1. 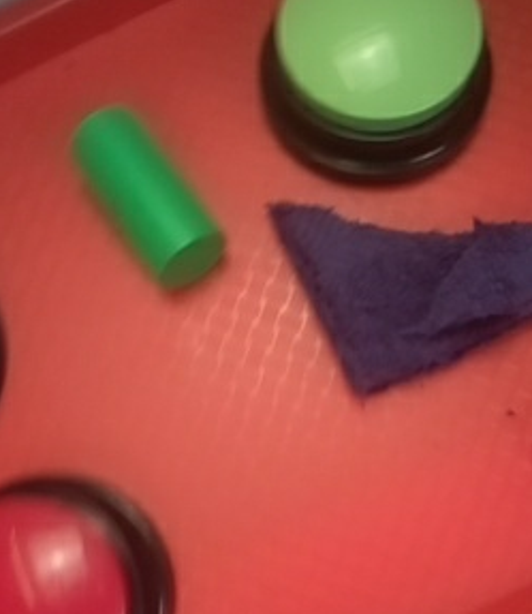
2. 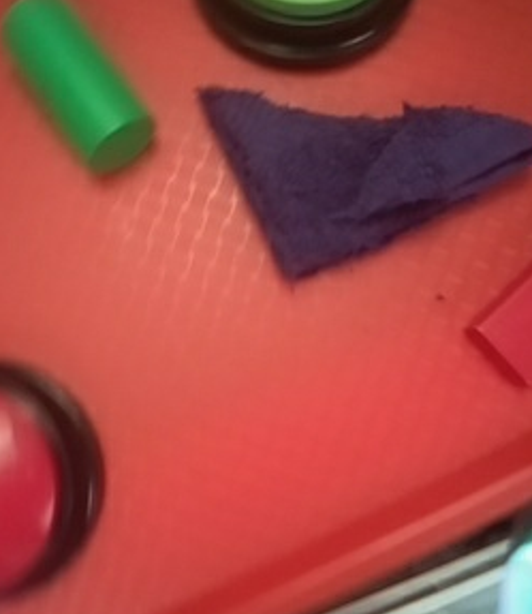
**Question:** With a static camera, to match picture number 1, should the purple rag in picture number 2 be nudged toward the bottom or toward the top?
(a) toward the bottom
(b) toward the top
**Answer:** (a) toward the bottom

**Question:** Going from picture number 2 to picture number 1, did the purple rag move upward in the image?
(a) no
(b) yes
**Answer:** (a) no

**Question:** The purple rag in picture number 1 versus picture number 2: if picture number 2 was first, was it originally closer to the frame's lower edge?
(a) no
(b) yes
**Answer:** (a) no

